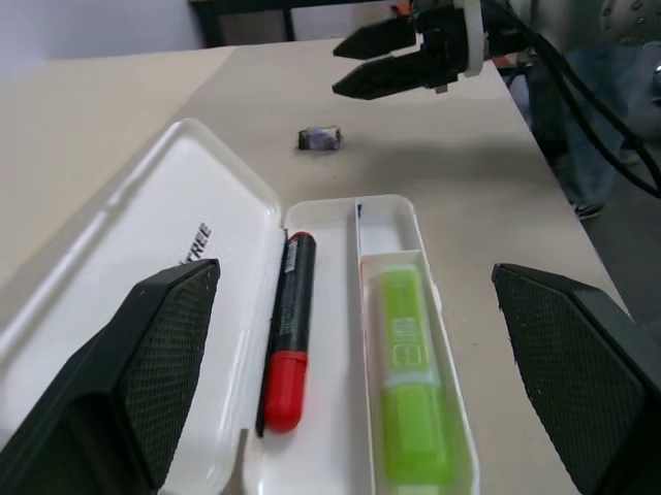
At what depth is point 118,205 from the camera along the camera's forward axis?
0.17m

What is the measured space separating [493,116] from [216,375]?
361 millimetres

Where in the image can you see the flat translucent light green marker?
[410,375]

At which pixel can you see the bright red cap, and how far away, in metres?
(285, 392), 0.172 metres

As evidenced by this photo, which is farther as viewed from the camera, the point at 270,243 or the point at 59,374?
the point at 270,243

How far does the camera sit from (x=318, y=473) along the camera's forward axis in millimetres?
157

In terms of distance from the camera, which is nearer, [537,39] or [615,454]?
[615,454]

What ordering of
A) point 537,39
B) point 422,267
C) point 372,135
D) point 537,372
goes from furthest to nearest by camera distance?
1. point 372,135
2. point 537,39
3. point 422,267
4. point 537,372

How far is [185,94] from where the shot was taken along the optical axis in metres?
0.56

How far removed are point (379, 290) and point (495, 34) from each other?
202 millimetres

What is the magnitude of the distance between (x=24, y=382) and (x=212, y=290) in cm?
6.7

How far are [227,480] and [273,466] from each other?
0.02 meters

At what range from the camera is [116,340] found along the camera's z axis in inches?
2.51

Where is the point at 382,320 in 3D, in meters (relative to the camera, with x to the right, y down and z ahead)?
(0.026, 0.035, 0.199)

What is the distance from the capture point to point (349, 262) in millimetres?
251

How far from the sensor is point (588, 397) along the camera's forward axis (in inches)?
2.64

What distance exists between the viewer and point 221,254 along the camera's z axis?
213 mm

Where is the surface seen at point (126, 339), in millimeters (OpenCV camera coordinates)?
(-32, 15, 64)

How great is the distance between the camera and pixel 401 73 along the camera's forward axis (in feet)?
0.96
